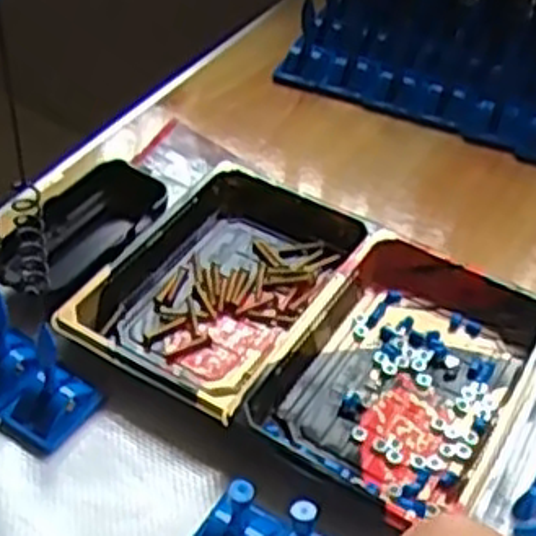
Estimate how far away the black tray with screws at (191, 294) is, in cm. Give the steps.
Endpoints: (295, 191), (136, 377)
Actual size ≈ 13.3 cm
Apparent size = sqrt((295 - 136)^2 + (377 - 191)^2) = 245 px
Focal length ≈ 960 px
Depth = focal length * actual size / apparent size = 960 * 13.3 / 245 = 52.1 cm
